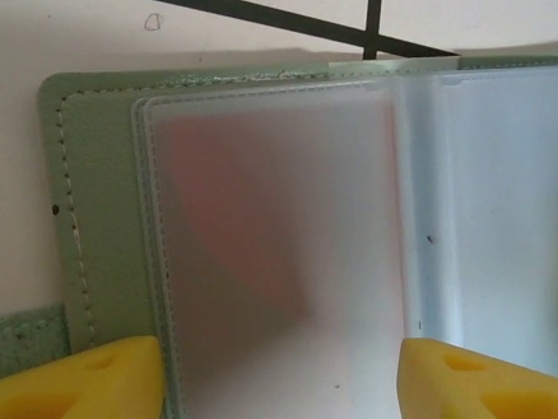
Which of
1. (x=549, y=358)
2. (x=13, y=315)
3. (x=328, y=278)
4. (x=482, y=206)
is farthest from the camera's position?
(x=549, y=358)

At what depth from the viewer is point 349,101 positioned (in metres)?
0.11

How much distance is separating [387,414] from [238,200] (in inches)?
2.58

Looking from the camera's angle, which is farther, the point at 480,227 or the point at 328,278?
the point at 480,227

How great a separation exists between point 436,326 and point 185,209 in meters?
0.07

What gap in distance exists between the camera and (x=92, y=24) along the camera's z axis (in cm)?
8.8

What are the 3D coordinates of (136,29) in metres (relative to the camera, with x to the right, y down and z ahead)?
(-0.027, -0.034, 0.092)

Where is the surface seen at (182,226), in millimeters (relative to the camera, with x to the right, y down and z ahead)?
(-18, 3, 97)

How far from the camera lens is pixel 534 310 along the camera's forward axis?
0.471 ft

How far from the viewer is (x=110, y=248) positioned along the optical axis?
0.304 ft

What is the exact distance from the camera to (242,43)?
10.2 cm

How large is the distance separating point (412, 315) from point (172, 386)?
0.06 m

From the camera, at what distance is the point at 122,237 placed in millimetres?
93

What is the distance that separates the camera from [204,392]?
102mm

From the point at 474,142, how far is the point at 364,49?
37 millimetres

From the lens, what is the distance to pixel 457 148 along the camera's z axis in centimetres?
12.3

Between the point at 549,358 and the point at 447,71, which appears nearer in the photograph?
the point at 447,71

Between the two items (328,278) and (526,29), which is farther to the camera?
(526,29)

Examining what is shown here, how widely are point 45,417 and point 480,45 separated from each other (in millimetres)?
131

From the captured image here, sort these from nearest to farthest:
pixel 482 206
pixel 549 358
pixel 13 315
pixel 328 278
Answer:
pixel 13 315, pixel 328 278, pixel 482 206, pixel 549 358

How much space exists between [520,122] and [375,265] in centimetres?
5.9

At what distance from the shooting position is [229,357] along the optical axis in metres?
0.10

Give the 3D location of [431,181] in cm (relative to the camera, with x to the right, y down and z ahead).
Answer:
(3.6, -0.7, 12.0)
